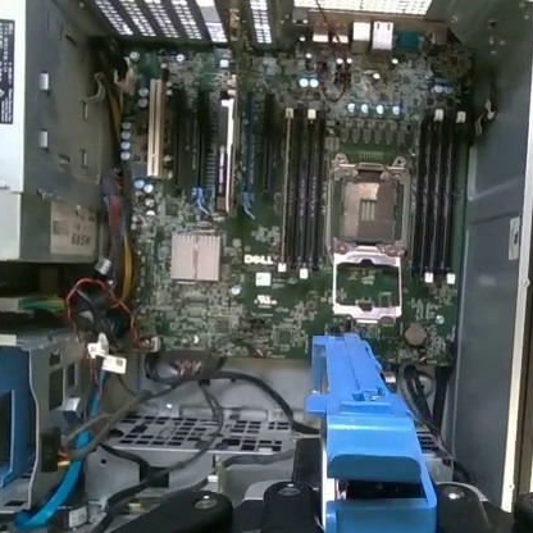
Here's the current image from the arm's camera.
Q1. the motherboard @ column 295, row 178 how wide
Round it.
A1. The physical width of the motherboard @ column 295, row 178 comes out to 31 centimetres.

